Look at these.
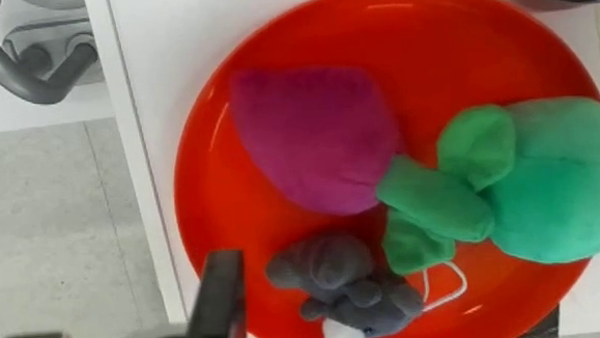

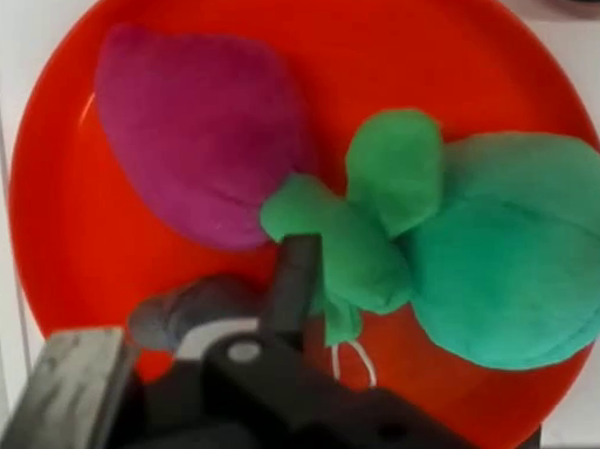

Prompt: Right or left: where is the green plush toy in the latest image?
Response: Right

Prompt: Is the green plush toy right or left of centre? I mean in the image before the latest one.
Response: Right

